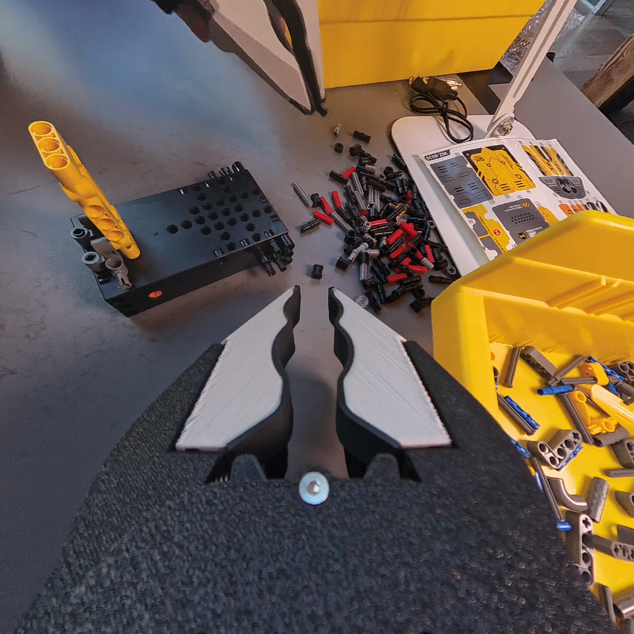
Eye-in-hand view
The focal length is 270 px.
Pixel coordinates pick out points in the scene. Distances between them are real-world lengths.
Operator: Can you estimate how far the spot at (470, 457) is from the spot at (228, 328)?
Robot: Approximately 138 millimeters
Operator: Can you estimate how far the spot at (371, 231) is from the spot at (52, 380)?
Robot: Approximately 214 millimeters
Operator: Can you estimate how far the spot at (379, 446) is from the spot at (433, 395)?
Robot: Approximately 23 millimeters
Operator: Looking at this photo, what's the depth of the spot at (371, 231)?
Robot: Approximately 202 millimeters
Operator: Which of the two, the spot at (433, 395) or the spot at (228, 328), is further from the camera?
Robot: The spot at (228, 328)
Operator: Which of the spot at (470, 457) or the spot at (403, 260) is the shorter distance from the camera?
Robot: The spot at (470, 457)
Operator: Looking at this photo, would you say the spot at (52, 380) is nearer to the camera than the spot at (379, 446)? True or false?
Robot: False
